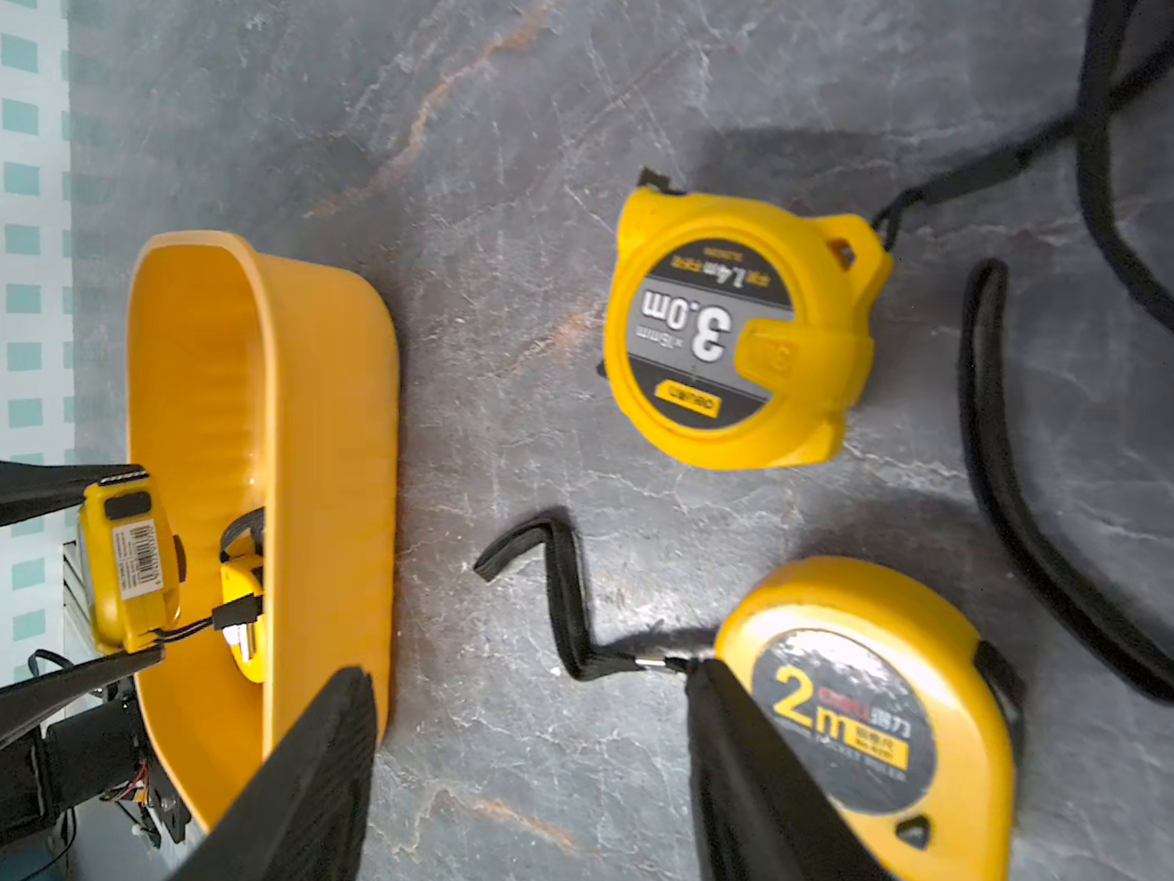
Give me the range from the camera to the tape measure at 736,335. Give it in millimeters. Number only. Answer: 131
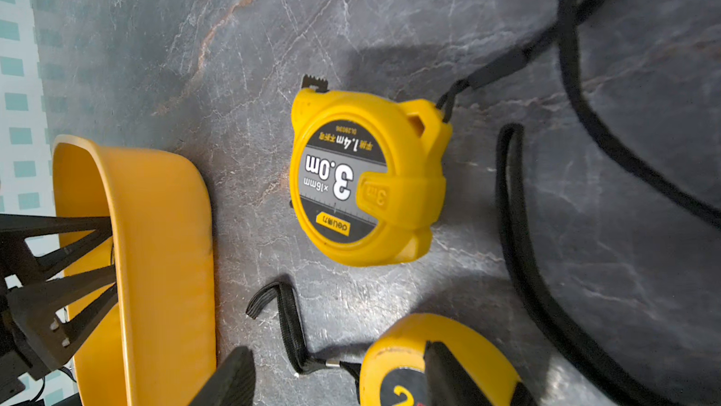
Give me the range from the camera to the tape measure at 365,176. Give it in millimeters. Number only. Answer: 102
